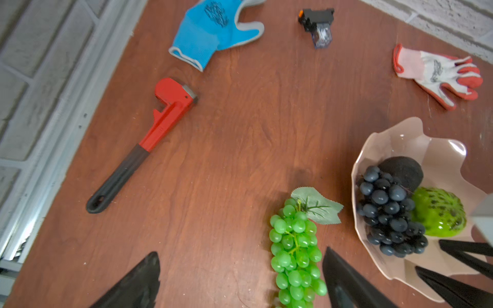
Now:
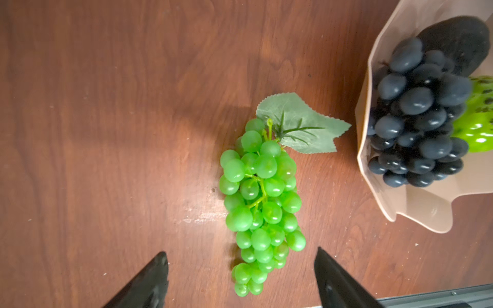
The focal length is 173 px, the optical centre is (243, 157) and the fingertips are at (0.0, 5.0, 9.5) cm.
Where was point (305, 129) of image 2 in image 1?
[320, 207]
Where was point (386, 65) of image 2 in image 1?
[362, 176]
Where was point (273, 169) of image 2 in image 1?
[303, 227]
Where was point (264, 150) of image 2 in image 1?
[297, 216]
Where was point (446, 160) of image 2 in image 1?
[410, 234]
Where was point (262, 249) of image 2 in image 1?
[296, 285]
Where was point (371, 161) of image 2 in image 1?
[368, 235]
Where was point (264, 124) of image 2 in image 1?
[296, 202]
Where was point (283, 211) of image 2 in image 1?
[310, 260]
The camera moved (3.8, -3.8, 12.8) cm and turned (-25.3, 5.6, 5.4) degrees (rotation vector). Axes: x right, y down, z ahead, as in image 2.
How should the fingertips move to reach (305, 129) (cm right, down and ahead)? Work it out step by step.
In image 1: (320, 207)
Lens distortion: small
Without the rotation = (320, 207) rotated by (25.3, -5.6, -5.4) degrees = (300, 122)
Shift in y = 122 - 129 = -7 px, too small to triangulate
Depth by eye ≈ 15.1 cm
Right of the camera = (x - centre x) × depth / focal length = (305 - 243) × 15.1 / 173 = 5.4 cm
Down from the camera = (y - centre y) × depth / focal length = (129 - 157) × 15.1 / 173 = -2.4 cm
Offset = (right, down, depth) - fingertips = (5.4, -2.4, 15.1) - (0.0, 5.0, 9.5) = (5.4, -7.4, 5.6) cm
Would the fingertips close on that exact spot? no
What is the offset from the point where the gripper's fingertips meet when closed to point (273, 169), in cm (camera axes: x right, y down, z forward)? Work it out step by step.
In image 1: (303, 227)
Lens distortion: small, but non-square pixels can throw off triangulation
Depth by eye ≈ 13.8 cm
Right of the camera = (x - centre x) × depth / focal length = (273 - 243) × 13.8 / 173 = 2.4 cm
Down from the camera = (y - centre y) × depth / focal length = (169 - 157) × 13.8 / 173 = 1.0 cm
Offset = (right, down, depth) - fingertips = (2.4, 1.0, 13.8) - (0.0, 5.0, 9.5) = (2.4, -4.0, 4.3) cm
Would the fingertips close on that exact spot? no
